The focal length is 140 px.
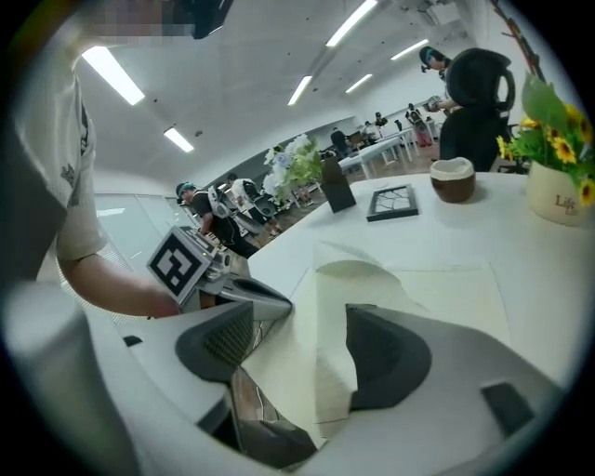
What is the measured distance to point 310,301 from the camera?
0.200m

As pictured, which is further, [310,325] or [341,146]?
[341,146]

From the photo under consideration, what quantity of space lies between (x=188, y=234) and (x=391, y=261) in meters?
0.277

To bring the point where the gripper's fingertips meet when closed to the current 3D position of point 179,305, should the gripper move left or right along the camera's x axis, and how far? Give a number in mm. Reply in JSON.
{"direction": "left", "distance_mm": 122}

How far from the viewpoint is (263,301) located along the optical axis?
0.554 ft

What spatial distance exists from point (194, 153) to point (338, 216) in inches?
193.04

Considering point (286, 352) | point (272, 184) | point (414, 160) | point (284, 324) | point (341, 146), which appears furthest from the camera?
point (341, 146)

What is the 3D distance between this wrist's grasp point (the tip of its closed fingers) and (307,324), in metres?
0.095

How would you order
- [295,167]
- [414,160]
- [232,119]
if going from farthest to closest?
[232,119]
[414,160]
[295,167]

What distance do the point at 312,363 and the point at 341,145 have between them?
16.745ft

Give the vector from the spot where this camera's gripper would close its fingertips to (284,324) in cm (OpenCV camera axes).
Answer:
(-1.3, 8.3, 7.8)

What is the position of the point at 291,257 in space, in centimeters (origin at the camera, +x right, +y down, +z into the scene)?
(-1.8, 6.1, 34.8)

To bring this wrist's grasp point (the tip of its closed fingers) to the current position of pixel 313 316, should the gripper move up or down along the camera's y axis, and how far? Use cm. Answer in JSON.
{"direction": "down", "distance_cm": 6.2}

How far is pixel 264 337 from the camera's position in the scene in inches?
7.12

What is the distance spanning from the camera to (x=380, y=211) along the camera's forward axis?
0.958ft

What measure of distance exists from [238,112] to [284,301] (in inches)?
200.70

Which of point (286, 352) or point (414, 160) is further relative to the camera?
point (414, 160)

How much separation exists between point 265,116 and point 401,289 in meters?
5.189

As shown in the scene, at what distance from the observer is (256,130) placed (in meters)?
3.670

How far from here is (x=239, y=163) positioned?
393.0 centimetres

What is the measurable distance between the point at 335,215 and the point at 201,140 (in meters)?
4.873

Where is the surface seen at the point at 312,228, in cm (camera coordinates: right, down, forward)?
(4.4, -1.5, 42.9)

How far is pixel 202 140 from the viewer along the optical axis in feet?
10.480

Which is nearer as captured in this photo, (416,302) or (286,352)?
(416,302)

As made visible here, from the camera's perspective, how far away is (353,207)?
1.313 ft

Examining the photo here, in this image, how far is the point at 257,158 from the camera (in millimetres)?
4118

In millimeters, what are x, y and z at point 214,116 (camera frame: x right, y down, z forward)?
(-2441, -3376, 2964)
